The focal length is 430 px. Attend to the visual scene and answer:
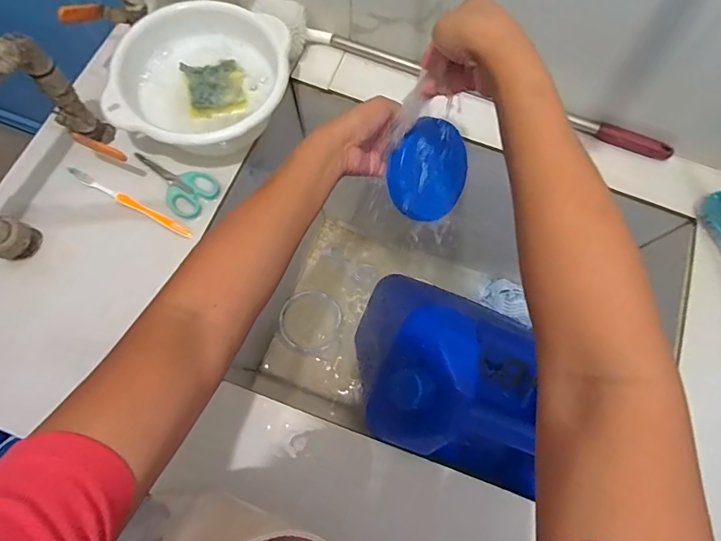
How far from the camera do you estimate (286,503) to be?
425 mm

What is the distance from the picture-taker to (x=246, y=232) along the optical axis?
0.350 metres

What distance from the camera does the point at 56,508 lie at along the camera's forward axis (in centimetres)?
19.6

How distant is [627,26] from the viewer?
1.531ft

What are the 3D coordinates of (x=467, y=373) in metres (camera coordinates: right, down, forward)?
(0.105, 0.101, 0.424)

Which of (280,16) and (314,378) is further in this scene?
(314,378)

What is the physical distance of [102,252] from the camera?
0.543 metres

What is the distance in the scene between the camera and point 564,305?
0.770ft

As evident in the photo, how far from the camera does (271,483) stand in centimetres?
43.8

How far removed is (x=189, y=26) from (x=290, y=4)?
0.130m

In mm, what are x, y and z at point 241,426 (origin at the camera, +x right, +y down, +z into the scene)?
(-129, 169, 471)

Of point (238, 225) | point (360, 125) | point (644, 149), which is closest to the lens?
point (238, 225)

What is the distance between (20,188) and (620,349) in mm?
662

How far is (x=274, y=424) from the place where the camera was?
0.473 meters

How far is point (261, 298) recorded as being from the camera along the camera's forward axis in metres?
0.364

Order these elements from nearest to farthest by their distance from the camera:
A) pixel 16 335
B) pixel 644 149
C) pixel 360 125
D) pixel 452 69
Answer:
pixel 452 69 < pixel 360 125 < pixel 16 335 < pixel 644 149

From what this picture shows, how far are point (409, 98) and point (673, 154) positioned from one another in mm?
422

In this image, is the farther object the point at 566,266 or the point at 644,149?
the point at 644,149

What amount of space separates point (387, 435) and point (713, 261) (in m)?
0.466

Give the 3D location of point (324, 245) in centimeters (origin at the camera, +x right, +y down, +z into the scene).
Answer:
(-7.8, -5.5, 95.8)

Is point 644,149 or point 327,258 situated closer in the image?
point 644,149

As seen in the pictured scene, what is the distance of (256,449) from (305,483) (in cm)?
6.4

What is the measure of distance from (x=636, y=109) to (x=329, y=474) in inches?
22.45
